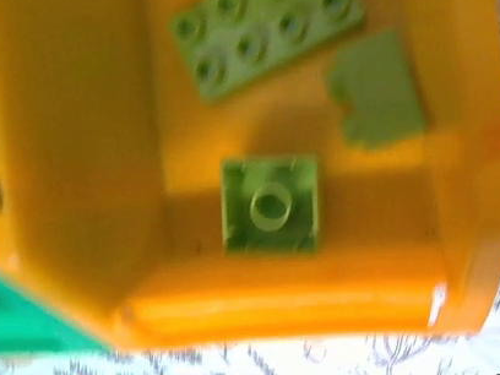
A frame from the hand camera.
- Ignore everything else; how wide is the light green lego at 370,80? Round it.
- Around 2 cm, I'd say.
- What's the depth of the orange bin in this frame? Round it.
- Depth: 14 cm.
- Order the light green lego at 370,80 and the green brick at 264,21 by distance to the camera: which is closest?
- It looks like the light green lego is nearer.
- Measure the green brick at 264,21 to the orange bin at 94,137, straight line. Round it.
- It's about 7 cm.
